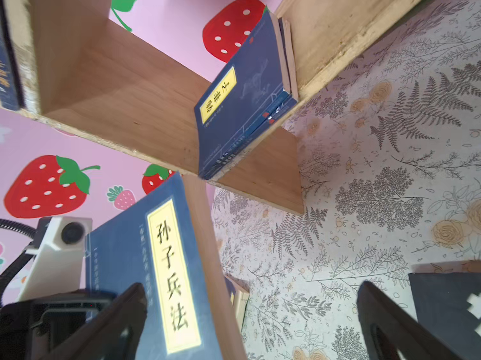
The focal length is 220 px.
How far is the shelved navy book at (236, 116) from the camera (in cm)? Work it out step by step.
True size ~ 19.5 cm
Edge pixels: (198, 168), (291, 42)
Size in pixels = sqrt((291 - 198)**2 + (168 - 42)**2) = 157 px
Depth = focal length * true size / size in pixels = 220 * 19.5 / 157 = 27.3 cm
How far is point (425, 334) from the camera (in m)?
0.066
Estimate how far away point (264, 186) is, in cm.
40.5
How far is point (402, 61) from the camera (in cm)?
36.9
